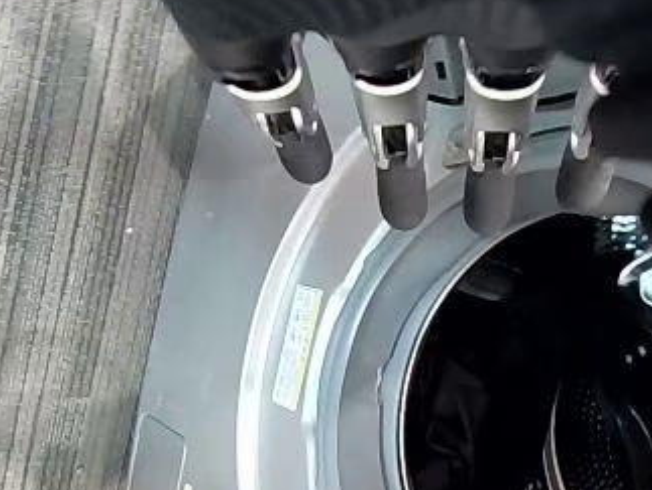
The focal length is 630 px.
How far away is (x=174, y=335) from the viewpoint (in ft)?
1.729

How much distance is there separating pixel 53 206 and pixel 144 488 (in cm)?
23.3

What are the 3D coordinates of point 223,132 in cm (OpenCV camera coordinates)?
(-7.7, -8.7, 53.3)

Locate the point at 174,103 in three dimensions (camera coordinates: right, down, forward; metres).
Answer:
(-0.121, -0.115, 0.577)

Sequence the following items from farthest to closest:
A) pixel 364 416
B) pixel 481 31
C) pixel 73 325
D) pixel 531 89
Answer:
1. pixel 73 325
2. pixel 364 416
3. pixel 531 89
4. pixel 481 31

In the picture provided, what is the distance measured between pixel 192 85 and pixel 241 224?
158mm

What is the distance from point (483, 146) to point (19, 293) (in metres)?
0.471

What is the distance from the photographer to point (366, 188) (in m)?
0.418

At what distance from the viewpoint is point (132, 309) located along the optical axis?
0.570 meters

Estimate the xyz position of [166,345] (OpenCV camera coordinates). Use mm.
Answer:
(-125, 83, 535)

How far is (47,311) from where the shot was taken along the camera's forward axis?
1.772 feet

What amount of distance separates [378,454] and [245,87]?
0.330 m

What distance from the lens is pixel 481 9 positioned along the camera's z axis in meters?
0.072

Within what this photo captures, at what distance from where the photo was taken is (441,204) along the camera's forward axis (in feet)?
1.228

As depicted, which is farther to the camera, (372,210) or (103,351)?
(103,351)

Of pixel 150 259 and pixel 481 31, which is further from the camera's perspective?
pixel 150 259

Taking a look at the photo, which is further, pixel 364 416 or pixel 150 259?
pixel 150 259

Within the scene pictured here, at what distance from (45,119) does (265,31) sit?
48.9 cm

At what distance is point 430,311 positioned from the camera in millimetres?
420

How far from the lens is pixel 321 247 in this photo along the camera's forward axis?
43.7cm

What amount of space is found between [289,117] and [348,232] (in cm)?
27.7

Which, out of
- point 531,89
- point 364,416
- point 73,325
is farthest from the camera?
point 73,325

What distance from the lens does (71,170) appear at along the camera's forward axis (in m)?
0.542
